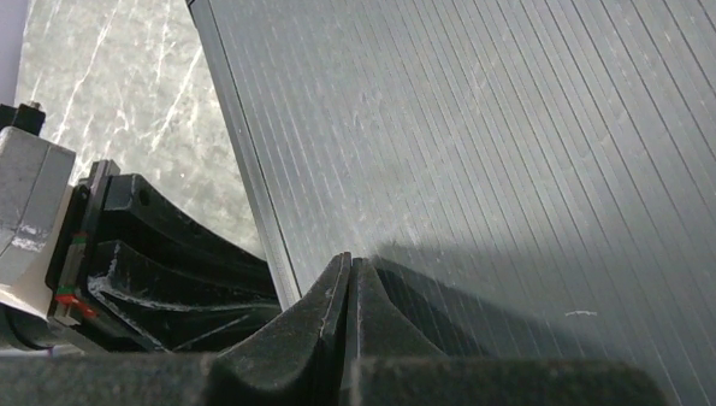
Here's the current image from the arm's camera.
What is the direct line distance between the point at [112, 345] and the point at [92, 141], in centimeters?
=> 31.0 cm
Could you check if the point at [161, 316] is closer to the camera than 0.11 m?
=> no
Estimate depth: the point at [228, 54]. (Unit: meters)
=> 0.190 m
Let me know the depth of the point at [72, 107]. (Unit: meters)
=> 0.513 m
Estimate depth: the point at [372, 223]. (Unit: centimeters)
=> 14.9 cm
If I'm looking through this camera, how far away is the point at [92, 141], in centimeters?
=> 48.8 cm
